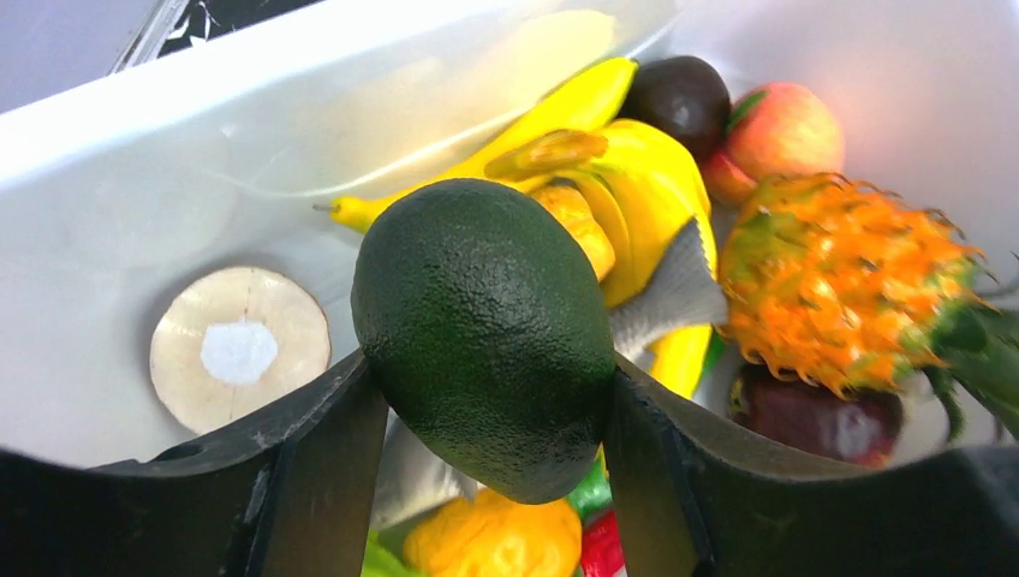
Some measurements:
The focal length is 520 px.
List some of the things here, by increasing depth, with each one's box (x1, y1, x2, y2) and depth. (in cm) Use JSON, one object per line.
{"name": "orange pineapple", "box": [719, 173, 1019, 436], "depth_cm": 22.0}
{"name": "yellow bell pepper", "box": [404, 489, 582, 577], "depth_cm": 22.9}
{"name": "round beige disc", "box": [150, 267, 330, 435], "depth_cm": 23.2}
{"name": "gray fish", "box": [370, 417, 479, 530], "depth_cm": 23.3}
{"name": "gray fish", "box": [610, 218, 728, 362], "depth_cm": 24.3}
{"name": "yellow banana", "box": [487, 119, 716, 398], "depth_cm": 24.6}
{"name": "yellow banana", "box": [329, 58, 637, 233], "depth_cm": 25.5}
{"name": "dark purple fruit", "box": [729, 364, 905, 466], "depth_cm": 26.1}
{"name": "peach", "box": [702, 82, 845, 207], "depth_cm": 26.7}
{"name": "dark purple fruit", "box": [619, 55, 732, 163], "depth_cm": 26.7}

